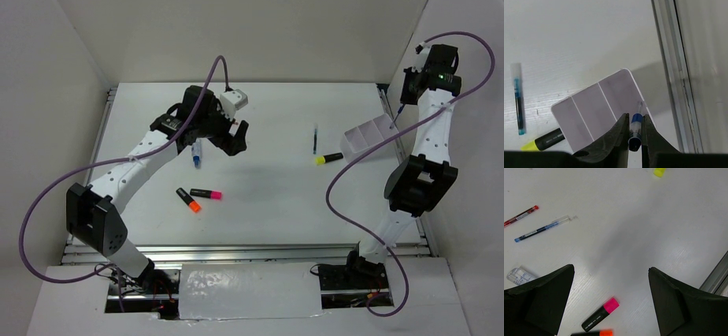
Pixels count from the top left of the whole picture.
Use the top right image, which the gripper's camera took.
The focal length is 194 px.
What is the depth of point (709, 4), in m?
0.297
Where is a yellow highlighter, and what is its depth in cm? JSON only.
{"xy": [543, 141], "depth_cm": 37.3}
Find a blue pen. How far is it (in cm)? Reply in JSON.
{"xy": [517, 100], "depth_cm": 37.8}
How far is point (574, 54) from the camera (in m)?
0.378
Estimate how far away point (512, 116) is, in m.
0.381
